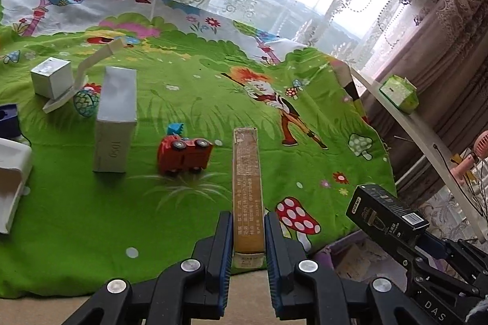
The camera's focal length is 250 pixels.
Prompt: If you ran np.flipud on the photo, which side would the black carton at (386, 217) appear on, left or right?
Response: Right

Prompt: As a diptych made by cutting this image in two, which panel omits the tall white box at (116, 121), right or left?
Response: Right

Prompt: Should the camera swing left or right to bring the black carton at (386, 217) toward the centre of the view?
Response: Right

